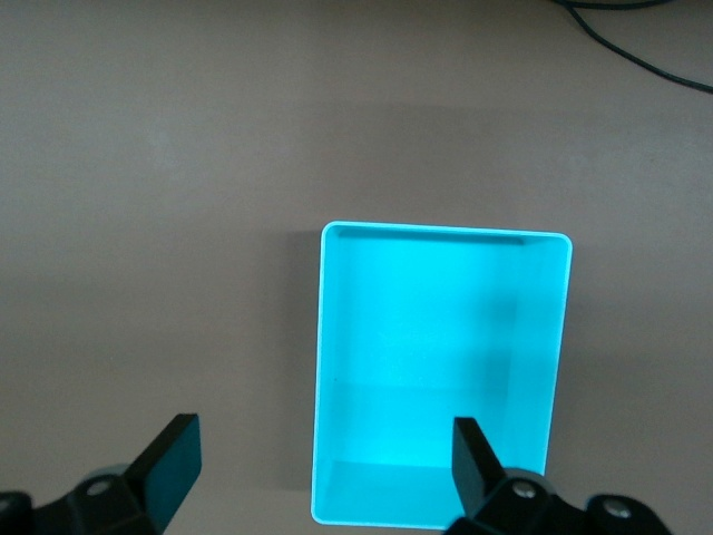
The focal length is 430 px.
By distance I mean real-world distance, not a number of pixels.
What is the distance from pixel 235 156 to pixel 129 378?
30.6cm

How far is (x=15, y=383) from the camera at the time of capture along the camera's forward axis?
1.767 ft

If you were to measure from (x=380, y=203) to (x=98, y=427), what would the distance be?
45.6 cm

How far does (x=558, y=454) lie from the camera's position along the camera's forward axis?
54.2cm

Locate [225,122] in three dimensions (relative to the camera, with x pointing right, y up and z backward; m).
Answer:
(-0.153, 0.169, -0.493)

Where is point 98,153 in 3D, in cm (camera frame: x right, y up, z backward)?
(-30.4, 13.6, -49.9)

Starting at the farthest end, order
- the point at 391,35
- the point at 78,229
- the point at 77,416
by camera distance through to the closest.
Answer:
the point at 77,416 → the point at 78,229 → the point at 391,35

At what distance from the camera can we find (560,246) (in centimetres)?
42.2

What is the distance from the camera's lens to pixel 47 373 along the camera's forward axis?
536 millimetres

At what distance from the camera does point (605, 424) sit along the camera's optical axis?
0.536 metres

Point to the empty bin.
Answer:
(446,231)

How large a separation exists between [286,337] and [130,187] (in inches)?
10.04

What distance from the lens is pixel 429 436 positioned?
0.543m

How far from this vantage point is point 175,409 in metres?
0.542

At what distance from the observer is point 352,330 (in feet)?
1.719

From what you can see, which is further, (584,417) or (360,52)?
(584,417)

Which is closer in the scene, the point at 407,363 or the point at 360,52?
the point at 360,52

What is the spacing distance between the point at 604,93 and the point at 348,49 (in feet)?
0.965
